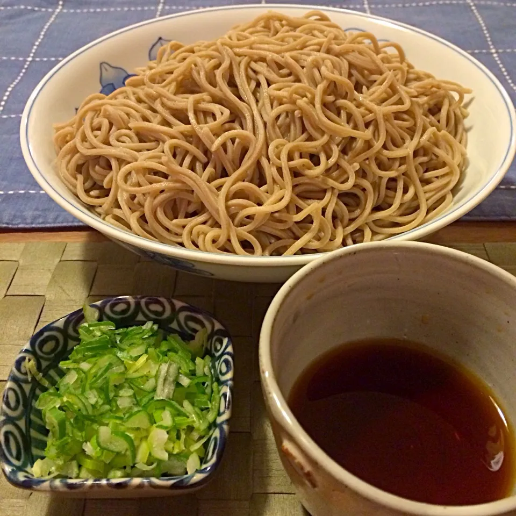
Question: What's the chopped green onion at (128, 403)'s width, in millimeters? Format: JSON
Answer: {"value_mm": 64}

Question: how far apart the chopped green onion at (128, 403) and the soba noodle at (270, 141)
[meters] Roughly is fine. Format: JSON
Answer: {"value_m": 0.12}

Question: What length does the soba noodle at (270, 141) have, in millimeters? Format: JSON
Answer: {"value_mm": 174}

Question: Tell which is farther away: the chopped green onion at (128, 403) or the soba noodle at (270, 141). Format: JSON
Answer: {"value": "soba noodle"}

